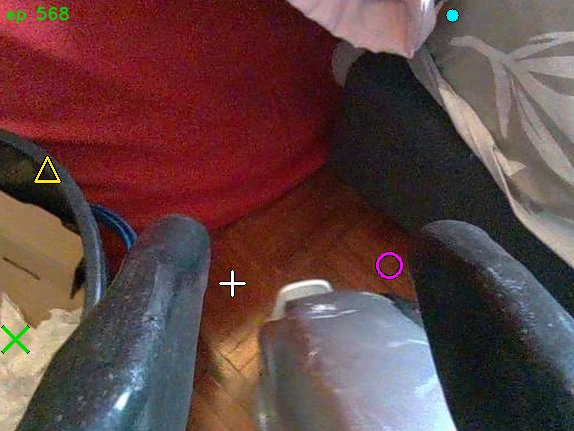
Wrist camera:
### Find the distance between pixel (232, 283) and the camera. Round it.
Pixel (232, 283) sits about 23 in away.

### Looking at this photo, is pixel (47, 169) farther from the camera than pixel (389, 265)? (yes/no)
no

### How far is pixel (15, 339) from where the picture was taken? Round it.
Roughly 16 in.

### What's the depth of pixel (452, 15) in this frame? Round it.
The camera is 14 in from pixel (452, 15).

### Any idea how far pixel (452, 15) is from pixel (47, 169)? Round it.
Close to 13 in.

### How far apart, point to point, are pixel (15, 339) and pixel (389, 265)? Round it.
~17 in

